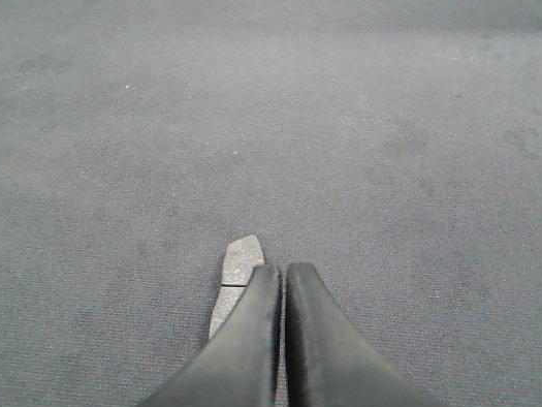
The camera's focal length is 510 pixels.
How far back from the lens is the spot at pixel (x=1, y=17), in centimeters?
73.3
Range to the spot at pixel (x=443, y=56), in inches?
24.0
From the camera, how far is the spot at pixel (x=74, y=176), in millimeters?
483
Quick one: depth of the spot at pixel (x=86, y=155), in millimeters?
504
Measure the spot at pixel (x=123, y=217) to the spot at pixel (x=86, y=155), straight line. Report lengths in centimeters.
10.1
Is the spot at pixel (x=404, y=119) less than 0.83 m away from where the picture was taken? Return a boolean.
True
